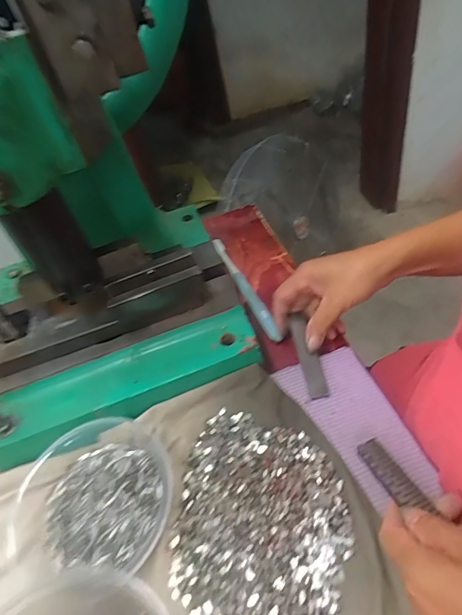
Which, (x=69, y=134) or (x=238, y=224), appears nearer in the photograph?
(x=69, y=134)

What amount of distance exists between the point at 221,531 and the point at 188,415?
3.97 inches

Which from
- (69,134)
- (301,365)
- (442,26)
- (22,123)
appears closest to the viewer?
(22,123)

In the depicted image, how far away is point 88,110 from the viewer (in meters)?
0.28

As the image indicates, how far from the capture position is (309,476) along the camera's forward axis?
31.9 cm

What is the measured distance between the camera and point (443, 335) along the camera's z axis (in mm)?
1339

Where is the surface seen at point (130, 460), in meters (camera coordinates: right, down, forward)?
(-0.083, 0.126, 0.339)

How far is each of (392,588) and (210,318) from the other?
245 mm

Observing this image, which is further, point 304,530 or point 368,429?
point 368,429

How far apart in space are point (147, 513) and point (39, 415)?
130 millimetres

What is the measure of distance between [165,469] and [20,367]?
0.17 m

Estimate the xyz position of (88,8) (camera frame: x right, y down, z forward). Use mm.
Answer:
(-87, -183, 241)

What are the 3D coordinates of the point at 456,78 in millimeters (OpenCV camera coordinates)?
(761, -777, 1289)

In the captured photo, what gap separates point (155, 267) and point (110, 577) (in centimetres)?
23.6

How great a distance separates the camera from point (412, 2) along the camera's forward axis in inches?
47.14

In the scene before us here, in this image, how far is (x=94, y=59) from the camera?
253 mm

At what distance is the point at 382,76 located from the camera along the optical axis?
1364 mm

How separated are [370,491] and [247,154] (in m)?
0.95

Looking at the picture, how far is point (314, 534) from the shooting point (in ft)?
0.96

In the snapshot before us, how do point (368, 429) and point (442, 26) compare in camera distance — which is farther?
point (442, 26)

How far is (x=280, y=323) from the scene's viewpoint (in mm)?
421

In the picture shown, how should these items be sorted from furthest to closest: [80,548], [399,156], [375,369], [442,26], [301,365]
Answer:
[399,156] → [442,26] → [375,369] → [301,365] → [80,548]

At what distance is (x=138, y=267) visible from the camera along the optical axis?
1.241 feet
